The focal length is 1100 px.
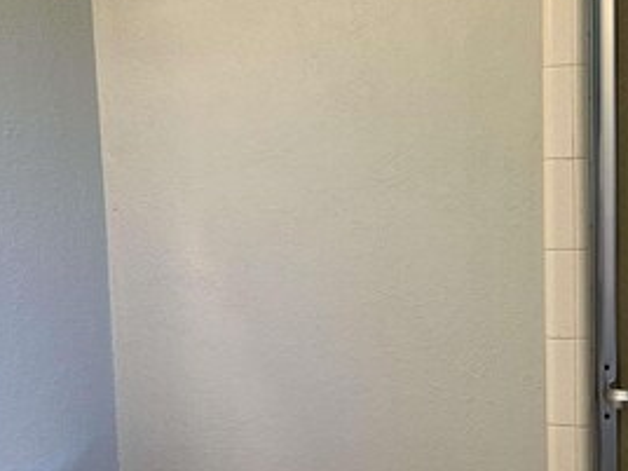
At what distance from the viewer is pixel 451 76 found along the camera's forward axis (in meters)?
2.08

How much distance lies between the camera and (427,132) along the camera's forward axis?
2.10 metres

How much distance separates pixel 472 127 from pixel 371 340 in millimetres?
452

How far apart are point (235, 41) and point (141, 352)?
26.7 inches

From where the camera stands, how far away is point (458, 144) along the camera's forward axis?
2.08 m

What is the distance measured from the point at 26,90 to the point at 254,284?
0.59 m

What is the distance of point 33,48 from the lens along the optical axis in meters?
2.07

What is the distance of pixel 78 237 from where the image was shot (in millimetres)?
2213

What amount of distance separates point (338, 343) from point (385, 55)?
0.56 meters

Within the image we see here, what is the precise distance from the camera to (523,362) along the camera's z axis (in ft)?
6.81

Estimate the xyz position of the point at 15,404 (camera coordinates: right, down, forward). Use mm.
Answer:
(-546, 308, 1963)

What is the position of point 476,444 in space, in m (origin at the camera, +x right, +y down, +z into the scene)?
(0.31, 0.40, 2.11)

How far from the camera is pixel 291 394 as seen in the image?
2223mm

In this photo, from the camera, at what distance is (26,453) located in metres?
1.99

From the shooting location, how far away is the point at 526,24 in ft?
6.67

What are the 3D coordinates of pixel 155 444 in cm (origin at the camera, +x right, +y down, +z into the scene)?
(-34, 45, 233)

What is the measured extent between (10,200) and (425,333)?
2.69 feet

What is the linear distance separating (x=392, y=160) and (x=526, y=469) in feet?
2.09
